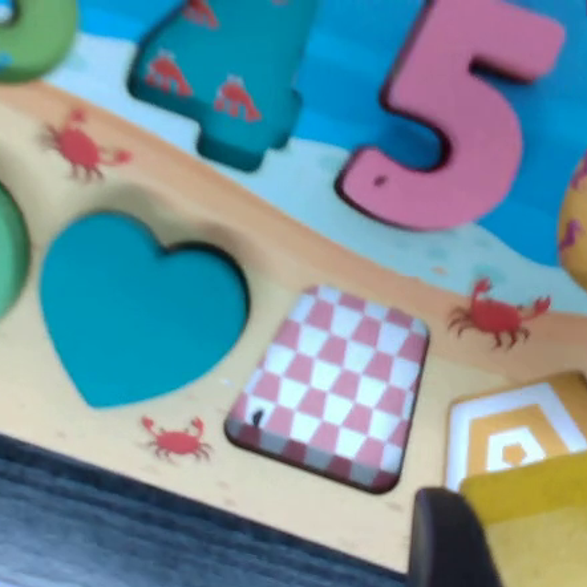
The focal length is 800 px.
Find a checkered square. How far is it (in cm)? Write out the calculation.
Pixel: (324, 405)
Opposite edges: (306, 467), (362, 299)
Size in the image = sqrt((362 - 306)^2 + (467 - 299)^2) = 177 px
True size ≈ 3.3 cm
Depth = focal length * true size / size in the image = 800 * 3.3 / 177 = 14.9 cm
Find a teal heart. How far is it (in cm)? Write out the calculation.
Pixel: (144, 315)
Opposite edges: (49, 333), (235, 264)
Size in the image = sqrt((235 - 49)^2 + (333 - 264)^2) = 198 px
True size ≈ 3.3 cm
Depth = focal length * true size / size in the image = 800 * 3.3 / 198 = 13.3 cm
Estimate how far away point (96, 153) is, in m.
0.136
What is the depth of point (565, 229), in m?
0.138
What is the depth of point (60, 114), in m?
0.135
